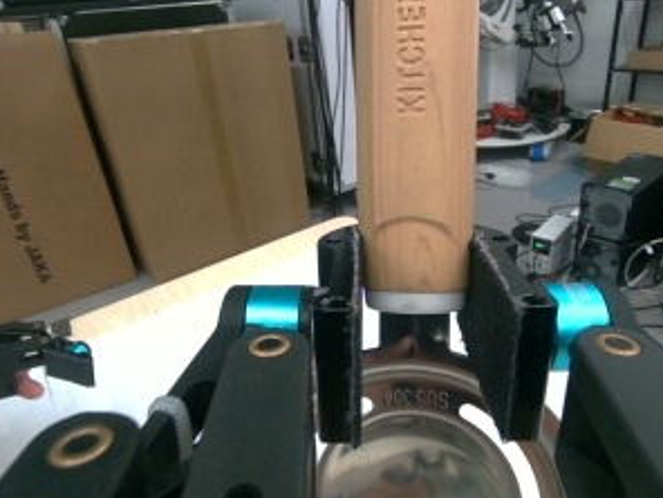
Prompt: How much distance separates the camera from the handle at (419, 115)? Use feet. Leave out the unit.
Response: 0.3

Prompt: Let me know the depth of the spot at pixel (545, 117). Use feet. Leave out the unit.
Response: 9.5

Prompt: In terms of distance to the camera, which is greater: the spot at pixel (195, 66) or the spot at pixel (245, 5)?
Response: spot at pixel (245, 5)

